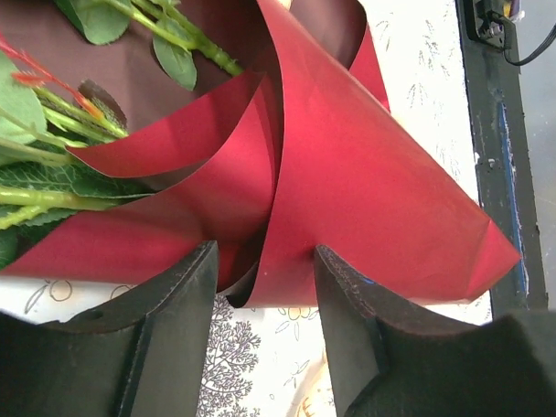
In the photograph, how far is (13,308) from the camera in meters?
0.13

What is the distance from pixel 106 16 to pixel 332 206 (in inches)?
5.05

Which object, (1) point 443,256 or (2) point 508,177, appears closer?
(1) point 443,256

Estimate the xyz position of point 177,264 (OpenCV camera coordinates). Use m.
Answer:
(-0.032, 0.018, 0.113)

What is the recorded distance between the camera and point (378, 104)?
0.545 ft

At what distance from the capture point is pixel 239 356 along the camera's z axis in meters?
0.18

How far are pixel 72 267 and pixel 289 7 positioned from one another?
196mm

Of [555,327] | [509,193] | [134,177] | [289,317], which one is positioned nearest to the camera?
[555,327]

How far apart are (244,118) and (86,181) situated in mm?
57

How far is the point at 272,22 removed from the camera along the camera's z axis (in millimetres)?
122

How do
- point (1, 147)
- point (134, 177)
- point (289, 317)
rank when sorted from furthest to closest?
point (289, 317)
point (134, 177)
point (1, 147)

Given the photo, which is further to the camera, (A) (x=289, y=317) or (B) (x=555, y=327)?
(A) (x=289, y=317)

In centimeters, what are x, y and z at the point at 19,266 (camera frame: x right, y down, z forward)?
(-8.9, 2.0, 12.0)

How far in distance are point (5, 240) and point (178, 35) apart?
0.381ft

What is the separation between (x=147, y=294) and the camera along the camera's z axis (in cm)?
8.8

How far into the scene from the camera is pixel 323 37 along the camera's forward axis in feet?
0.72

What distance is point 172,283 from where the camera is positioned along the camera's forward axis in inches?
3.81

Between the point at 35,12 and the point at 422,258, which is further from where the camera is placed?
the point at 422,258

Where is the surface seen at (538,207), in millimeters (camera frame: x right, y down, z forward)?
(308, -2, 428)

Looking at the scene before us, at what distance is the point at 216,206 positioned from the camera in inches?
4.85

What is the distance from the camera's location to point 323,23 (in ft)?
0.72

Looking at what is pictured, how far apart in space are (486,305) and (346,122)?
0.28 m

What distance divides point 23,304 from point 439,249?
0.695ft
